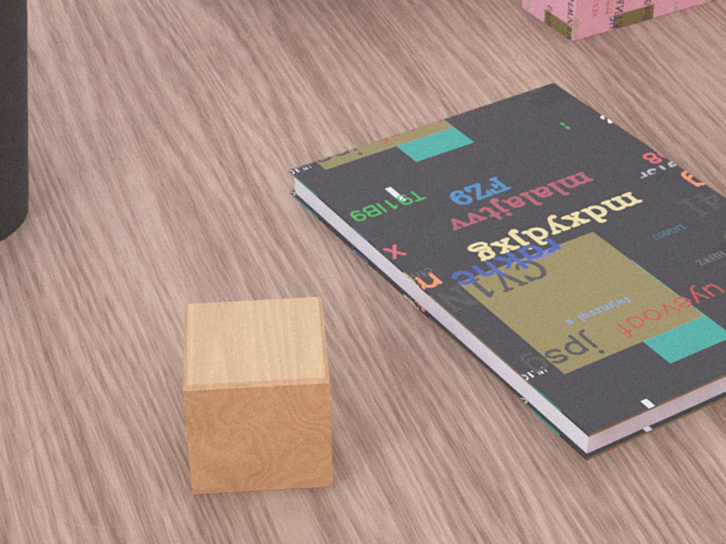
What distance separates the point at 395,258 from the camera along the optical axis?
2.107 feet

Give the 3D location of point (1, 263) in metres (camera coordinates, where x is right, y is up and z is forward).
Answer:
(-0.136, 0.003, 0.662)

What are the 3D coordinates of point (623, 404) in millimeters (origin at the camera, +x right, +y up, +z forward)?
(85, -43, 572)

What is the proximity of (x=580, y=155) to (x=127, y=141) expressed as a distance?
0.19m

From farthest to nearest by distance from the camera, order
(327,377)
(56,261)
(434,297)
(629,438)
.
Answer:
1. (56,261)
2. (434,297)
3. (629,438)
4. (327,377)

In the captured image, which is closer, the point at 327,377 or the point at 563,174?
the point at 327,377

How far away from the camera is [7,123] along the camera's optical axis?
0.65 metres

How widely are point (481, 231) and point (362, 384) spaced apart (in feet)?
0.29

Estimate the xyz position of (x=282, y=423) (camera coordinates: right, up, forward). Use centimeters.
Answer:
(-2.5, -4.6, 53.9)

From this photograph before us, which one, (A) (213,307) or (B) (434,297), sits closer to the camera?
(A) (213,307)

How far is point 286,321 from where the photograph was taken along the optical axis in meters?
0.56

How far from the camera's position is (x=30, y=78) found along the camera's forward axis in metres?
0.78

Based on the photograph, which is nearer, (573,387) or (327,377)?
(327,377)

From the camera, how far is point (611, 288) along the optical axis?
62.5cm

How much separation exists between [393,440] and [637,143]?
7.77 inches

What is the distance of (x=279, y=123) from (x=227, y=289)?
12.2cm

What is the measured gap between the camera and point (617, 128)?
717 millimetres

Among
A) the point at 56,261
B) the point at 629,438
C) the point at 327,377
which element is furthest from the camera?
the point at 56,261

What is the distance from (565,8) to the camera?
79.9 centimetres

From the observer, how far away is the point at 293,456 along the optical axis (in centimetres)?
54.7

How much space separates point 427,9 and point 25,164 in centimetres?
24.1

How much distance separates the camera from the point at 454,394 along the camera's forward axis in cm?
59.4

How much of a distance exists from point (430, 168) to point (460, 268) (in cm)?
7.0
